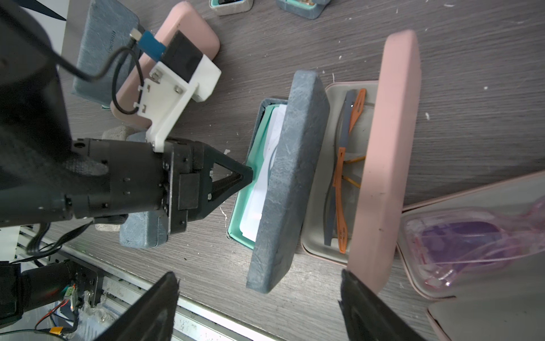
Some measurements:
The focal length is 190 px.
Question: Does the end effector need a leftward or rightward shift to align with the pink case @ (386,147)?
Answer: Right.

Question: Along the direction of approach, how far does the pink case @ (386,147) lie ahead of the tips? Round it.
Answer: 4 centimeters.

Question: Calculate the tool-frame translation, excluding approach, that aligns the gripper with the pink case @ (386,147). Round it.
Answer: Right by 7 centimeters, up by 5 centimeters.

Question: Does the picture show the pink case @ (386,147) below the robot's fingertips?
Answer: No.

